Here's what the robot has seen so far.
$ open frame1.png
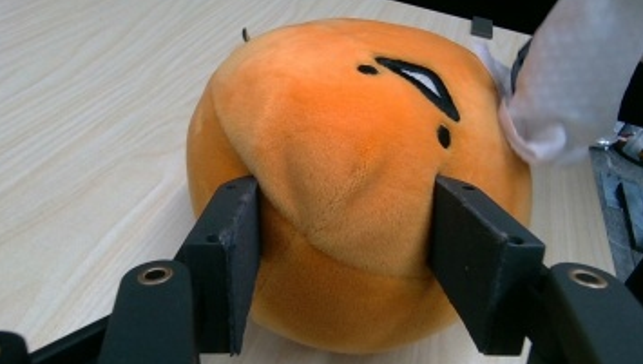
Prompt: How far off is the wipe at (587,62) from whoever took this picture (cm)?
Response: Approximately 11.7 cm.

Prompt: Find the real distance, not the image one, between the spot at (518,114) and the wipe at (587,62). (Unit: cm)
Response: 2.3 cm

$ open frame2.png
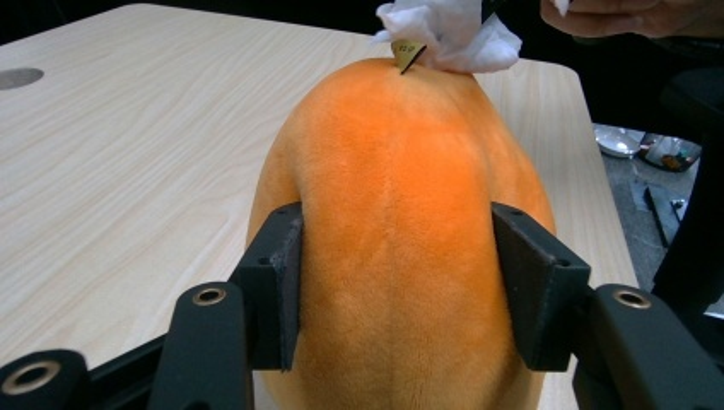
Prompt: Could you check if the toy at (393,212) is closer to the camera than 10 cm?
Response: yes

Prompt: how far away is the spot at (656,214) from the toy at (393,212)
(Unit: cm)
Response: The distance is about 148.2 cm.

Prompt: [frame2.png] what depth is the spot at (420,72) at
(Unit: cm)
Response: Looks like 11.0 cm.

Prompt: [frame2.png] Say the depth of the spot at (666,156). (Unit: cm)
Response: It's about 139.7 cm away.

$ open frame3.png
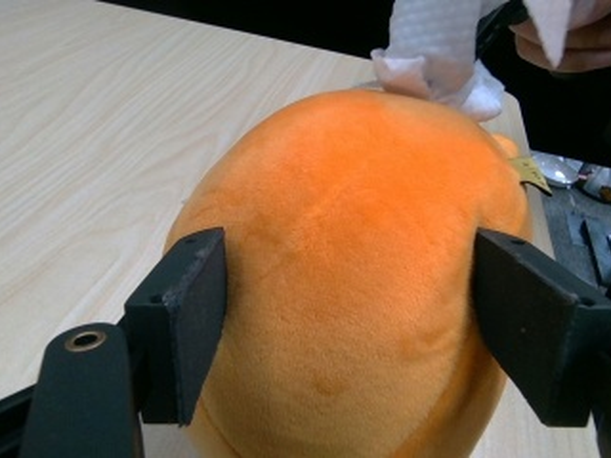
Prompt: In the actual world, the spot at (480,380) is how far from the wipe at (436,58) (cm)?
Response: It comes to 9.3 cm.

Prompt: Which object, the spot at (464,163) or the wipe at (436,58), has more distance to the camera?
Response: The wipe at (436,58) lies farther out.

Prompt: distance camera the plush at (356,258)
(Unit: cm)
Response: Close to 9.0 cm.

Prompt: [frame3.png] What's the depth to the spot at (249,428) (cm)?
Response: Close to 8.9 cm.

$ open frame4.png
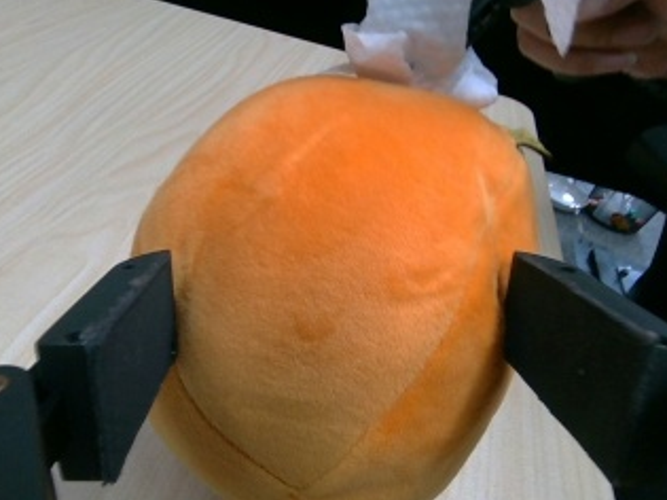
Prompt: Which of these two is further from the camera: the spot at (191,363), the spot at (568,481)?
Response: The more distant is the spot at (568,481).

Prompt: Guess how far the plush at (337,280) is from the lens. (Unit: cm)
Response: It's 8.4 cm away.

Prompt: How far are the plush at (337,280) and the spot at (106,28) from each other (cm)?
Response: Estimated: 40.4 cm.

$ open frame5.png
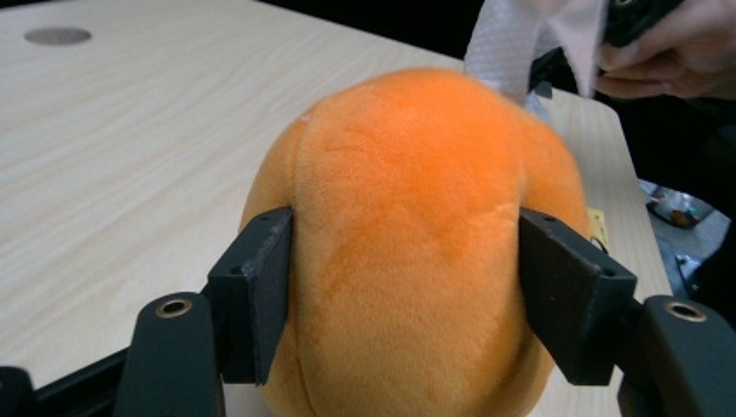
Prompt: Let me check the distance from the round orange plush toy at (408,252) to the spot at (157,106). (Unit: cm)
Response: Just about 26.7 cm.

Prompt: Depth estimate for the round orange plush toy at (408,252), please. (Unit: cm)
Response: 8.2 cm or so.

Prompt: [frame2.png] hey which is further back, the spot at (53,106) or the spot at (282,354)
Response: The spot at (53,106) is farther.

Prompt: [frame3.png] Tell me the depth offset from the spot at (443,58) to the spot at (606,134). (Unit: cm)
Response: Estimated 19.7 cm.

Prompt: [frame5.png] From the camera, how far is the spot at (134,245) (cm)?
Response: It's 18.1 cm away.

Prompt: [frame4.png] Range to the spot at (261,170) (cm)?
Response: The spot at (261,170) sits about 9.0 cm away.

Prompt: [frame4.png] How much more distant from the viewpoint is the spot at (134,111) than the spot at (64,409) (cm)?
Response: My estimate is 23.4 cm.

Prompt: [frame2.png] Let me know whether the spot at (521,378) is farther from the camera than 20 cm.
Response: no

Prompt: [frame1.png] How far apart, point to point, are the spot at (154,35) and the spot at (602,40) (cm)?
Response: Straight line: 30.0 cm.

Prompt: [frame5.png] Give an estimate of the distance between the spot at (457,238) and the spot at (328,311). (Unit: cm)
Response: roughly 3.2 cm

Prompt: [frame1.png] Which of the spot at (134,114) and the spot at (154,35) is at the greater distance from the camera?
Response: I'd go with the spot at (154,35).

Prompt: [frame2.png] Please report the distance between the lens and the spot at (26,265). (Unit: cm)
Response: That's 18.9 cm.

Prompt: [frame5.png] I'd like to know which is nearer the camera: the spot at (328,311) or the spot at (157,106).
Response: The spot at (328,311) sits closer.

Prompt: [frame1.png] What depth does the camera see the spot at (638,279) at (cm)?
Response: The spot at (638,279) sits about 39.3 cm away.

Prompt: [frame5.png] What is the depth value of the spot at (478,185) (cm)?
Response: About 8.7 cm from the camera.

